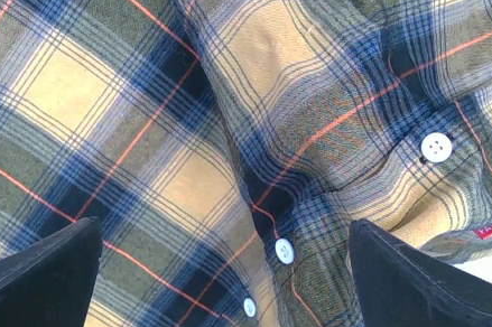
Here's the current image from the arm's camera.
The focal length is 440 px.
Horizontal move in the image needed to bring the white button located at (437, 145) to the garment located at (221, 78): left.
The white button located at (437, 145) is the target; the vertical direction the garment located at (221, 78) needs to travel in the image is down.
